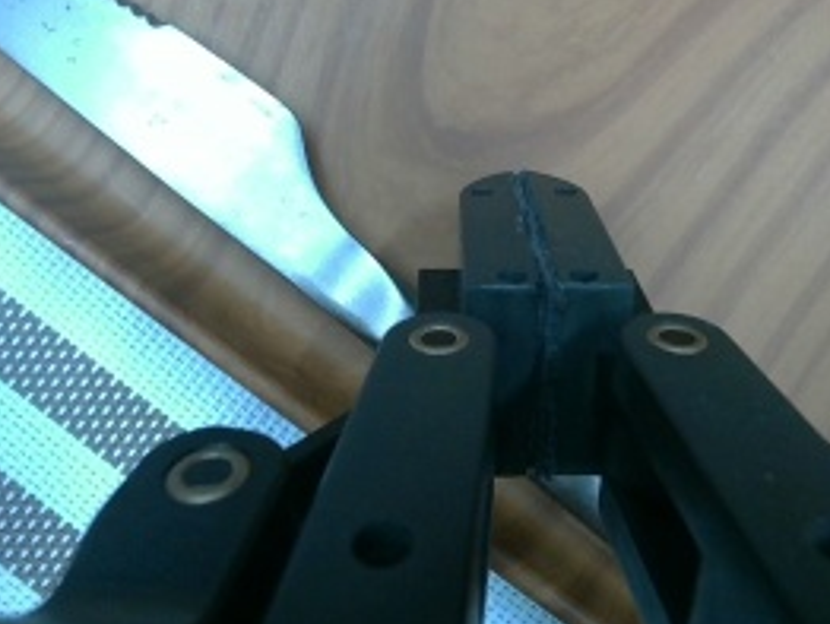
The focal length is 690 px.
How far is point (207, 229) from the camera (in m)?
0.110
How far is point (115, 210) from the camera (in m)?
0.109
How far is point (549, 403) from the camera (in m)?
0.082
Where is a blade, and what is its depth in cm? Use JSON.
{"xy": [169, 99], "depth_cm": 11.0}
